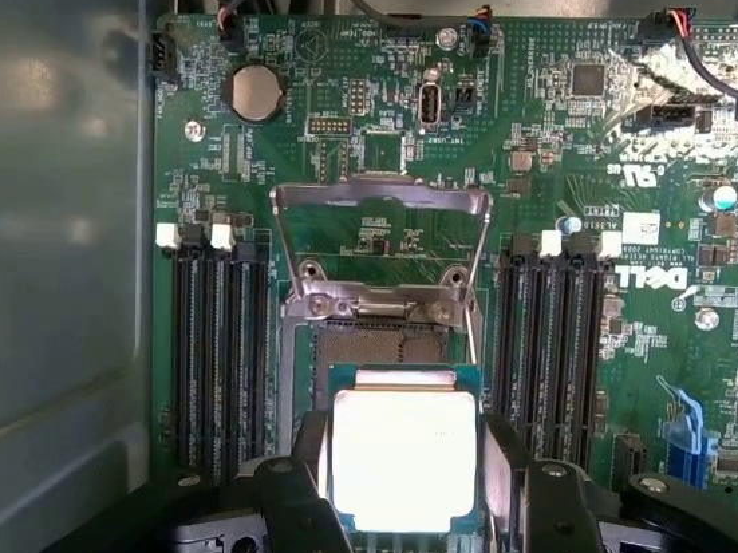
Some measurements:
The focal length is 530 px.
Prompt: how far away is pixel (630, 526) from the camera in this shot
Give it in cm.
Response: I'd say 9.5cm.

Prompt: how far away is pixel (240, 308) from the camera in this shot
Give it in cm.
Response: I'd say 20.2cm.

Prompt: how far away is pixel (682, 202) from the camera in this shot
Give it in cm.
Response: I'd say 19.2cm.

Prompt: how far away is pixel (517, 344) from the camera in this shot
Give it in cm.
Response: I'd say 19.6cm.

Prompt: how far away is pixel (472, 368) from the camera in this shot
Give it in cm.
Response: I'd say 15.2cm.

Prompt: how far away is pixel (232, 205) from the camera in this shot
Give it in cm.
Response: I'd say 20.2cm.

